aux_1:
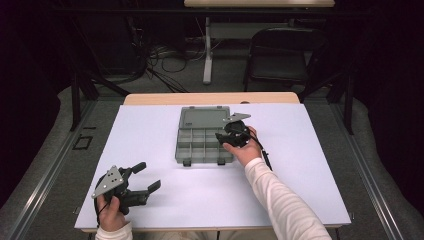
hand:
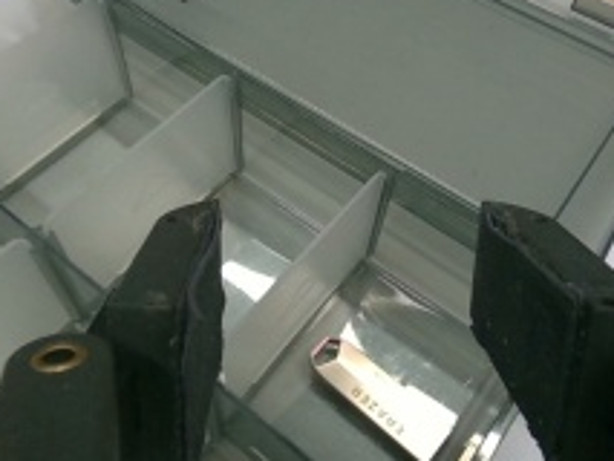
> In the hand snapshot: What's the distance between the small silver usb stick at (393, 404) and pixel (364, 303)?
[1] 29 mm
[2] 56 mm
[1] 29 mm
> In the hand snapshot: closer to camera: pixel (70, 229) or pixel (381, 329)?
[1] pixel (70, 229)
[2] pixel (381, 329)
[1] pixel (70, 229)
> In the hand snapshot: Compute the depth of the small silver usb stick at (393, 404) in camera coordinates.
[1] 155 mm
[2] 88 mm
[1] 155 mm
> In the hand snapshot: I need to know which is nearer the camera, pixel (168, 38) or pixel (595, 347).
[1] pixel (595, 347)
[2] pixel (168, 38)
[1] pixel (595, 347)
